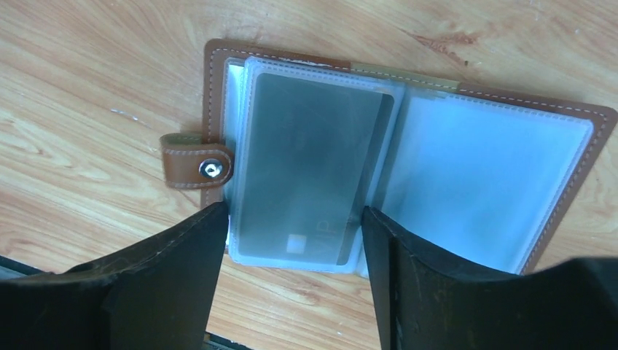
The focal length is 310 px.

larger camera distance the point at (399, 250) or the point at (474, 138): The point at (474, 138)
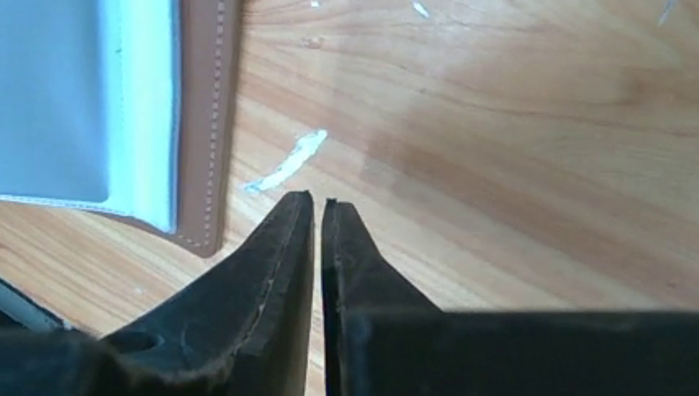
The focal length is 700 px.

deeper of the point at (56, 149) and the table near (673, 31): The point at (56, 149)
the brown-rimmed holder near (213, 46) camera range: 16.3 cm
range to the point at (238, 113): 17.4 cm
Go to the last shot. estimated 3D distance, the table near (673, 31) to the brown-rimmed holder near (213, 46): 9.9 cm
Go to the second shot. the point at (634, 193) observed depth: 13.3 cm
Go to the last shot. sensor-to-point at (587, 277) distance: 14.6 cm
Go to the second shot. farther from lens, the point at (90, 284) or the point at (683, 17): The point at (90, 284)
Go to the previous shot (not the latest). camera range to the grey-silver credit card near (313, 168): 13.1 cm
